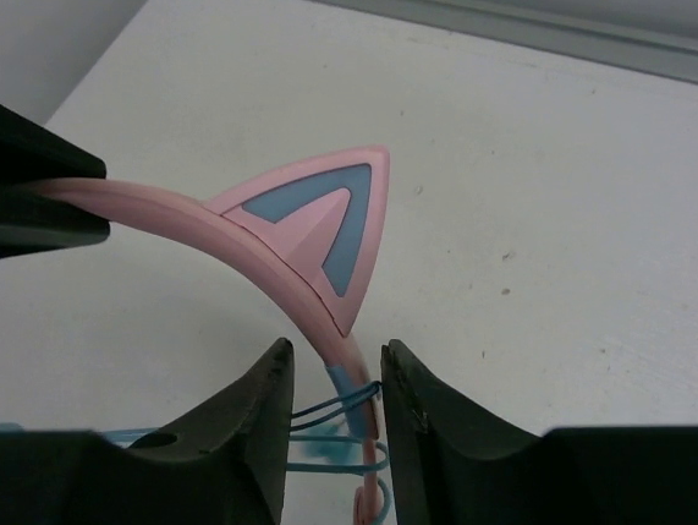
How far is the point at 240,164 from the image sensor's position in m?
0.456

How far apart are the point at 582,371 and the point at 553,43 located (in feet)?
0.947

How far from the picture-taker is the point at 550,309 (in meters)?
0.322

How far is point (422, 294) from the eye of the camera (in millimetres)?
352

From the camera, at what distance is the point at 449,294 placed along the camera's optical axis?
1.135ft

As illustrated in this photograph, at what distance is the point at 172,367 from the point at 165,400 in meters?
0.026

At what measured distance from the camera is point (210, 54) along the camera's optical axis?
0.538 m

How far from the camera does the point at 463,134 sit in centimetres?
39.8

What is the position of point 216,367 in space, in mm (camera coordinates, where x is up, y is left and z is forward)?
(-82, 104, 376)

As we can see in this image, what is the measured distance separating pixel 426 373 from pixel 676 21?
17.35 inches

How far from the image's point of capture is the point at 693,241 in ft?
1.028

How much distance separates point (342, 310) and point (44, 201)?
83 mm

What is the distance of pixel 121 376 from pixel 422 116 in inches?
13.20

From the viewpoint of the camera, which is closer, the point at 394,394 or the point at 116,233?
the point at 394,394

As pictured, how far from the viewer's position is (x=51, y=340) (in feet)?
1.434

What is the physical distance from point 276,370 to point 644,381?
265 mm

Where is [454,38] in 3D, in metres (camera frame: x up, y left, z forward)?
(0.204, -0.095, 0.445)

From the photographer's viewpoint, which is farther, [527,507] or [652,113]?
[652,113]

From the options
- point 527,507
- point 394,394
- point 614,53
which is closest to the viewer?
point 527,507

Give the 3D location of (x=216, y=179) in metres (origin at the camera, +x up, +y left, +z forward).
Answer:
(0.078, 0.125, 0.457)

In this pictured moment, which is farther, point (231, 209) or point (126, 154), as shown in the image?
point (126, 154)

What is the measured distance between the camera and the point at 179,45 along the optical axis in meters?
0.563

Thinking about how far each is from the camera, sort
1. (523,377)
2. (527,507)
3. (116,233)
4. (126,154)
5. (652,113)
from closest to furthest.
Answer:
(527,507)
(523,377)
(652,113)
(116,233)
(126,154)
